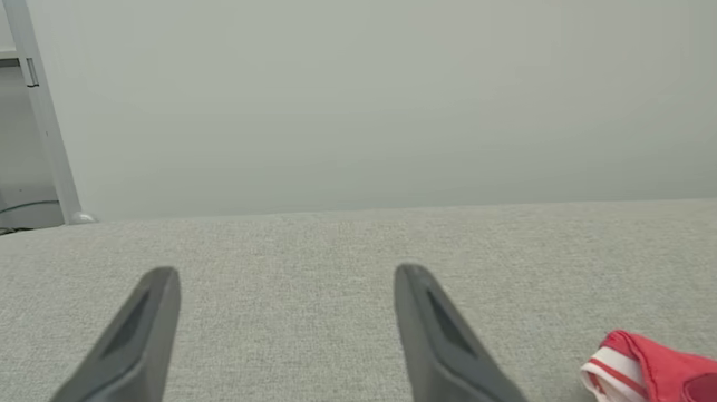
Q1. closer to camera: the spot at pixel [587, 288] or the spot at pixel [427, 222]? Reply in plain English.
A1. When the spot at pixel [587, 288] and the spot at pixel [427, 222] are compared by distance to the camera, the closer is the spot at pixel [587, 288].

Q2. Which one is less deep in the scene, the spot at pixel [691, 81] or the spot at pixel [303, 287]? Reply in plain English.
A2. For the spot at pixel [691, 81] versus the spot at pixel [303, 287], closer to the camera is the spot at pixel [303, 287].

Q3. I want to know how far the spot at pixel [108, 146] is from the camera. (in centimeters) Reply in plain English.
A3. The distance between the lens and the spot at pixel [108, 146] is 67.4 cm.

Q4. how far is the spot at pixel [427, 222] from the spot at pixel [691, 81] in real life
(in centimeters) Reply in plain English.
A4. A straight line from the spot at pixel [691, 81] to the spot at pixel [427, 222] would be 40.7 cm long.

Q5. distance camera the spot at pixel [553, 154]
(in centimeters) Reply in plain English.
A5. By my estimate, the spot at pixel [553, 154] is 70.1 cm from the camera.

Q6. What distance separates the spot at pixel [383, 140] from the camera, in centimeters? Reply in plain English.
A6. The z-distance from the camera to the spot at pixel [383, 140] is 68.5 cm.

